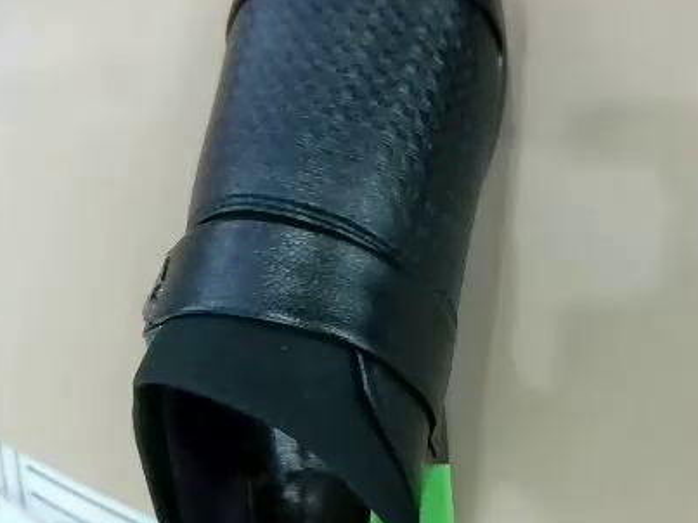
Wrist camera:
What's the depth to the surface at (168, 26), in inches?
Approximately 9.3 inches.

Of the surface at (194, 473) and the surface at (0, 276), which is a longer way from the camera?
The surface at (0, 276).

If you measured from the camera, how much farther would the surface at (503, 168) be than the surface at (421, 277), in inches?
Approximately 2.2 inches.

